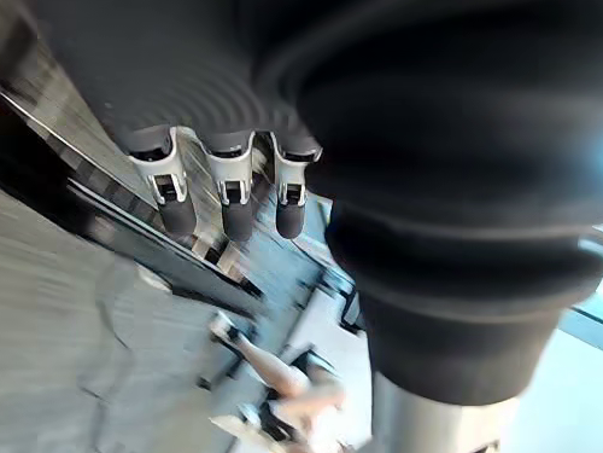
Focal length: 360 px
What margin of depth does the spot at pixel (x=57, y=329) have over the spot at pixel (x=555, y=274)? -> 45.8 inches
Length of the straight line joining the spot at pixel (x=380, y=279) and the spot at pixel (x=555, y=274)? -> 1.2 inches
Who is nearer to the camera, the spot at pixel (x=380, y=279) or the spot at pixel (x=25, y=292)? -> The spot at pixel (x=380, y=279)
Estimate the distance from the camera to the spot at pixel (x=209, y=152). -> 4.8 inches
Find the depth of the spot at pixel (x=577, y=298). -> 2.6 inches
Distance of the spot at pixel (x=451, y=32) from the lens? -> 1.9 inches
